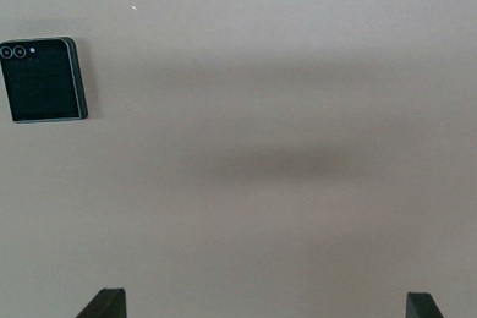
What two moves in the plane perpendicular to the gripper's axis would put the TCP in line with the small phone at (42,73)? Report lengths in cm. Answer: 24.4 centimeters to the left and 8.4 centimeters up
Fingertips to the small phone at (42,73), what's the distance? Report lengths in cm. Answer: About 40.5 centimeters
